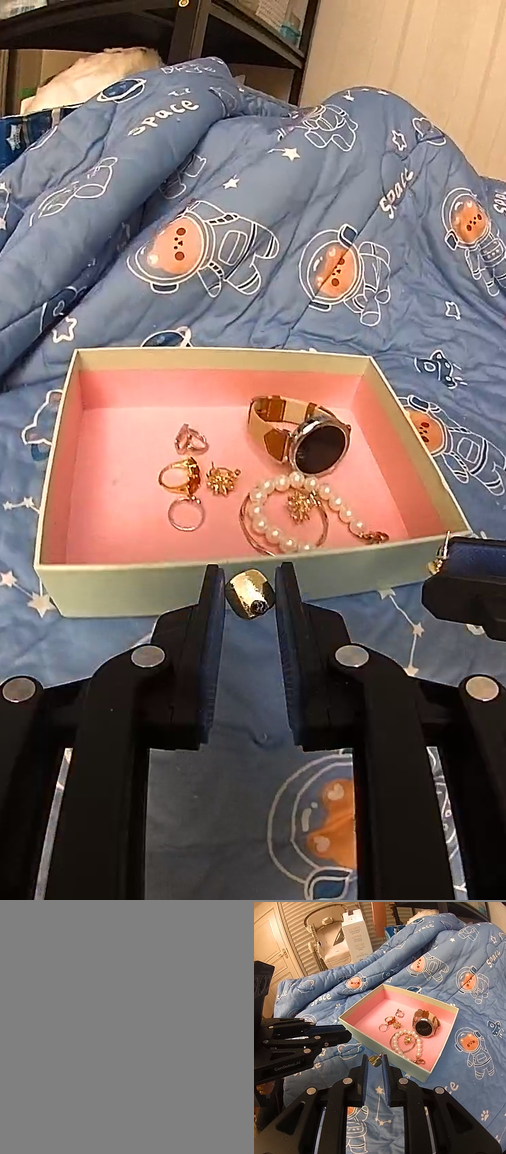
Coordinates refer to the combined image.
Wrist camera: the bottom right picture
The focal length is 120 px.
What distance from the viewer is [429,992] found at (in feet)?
0.977

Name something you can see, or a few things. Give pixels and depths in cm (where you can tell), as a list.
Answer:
- white folding chair (328,937): 92.7 cm
- door (264,944)
- watch (424,1025): 20.8 cm
- gold heart earring (374,1060): 11.9 cm
- blue astronaut-bear quilt (481,1095)
- pearl bracelet (405,1043)

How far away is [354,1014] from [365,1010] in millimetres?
35

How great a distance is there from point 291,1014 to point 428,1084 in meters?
0.419

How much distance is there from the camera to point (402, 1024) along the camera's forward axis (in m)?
0.257

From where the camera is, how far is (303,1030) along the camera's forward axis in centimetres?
13.5

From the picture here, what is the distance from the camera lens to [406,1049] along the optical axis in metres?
0.214

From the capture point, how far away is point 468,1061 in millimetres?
167

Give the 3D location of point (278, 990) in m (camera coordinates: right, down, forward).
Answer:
(-0.354, -0.132, 0.290)

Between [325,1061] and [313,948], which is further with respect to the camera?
[313,948]

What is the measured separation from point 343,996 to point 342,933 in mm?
421

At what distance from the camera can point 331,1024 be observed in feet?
0.933

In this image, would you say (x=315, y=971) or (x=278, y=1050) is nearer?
(x=278, y=1050)

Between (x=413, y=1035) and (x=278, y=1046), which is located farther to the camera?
(x=413, y=1035)

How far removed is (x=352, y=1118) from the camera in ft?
0.465

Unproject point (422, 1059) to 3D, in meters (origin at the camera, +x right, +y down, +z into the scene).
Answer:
(0.075, 0.055, 0.193)

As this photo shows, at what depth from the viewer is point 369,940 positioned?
460 mm

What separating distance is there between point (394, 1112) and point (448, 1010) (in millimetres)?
211
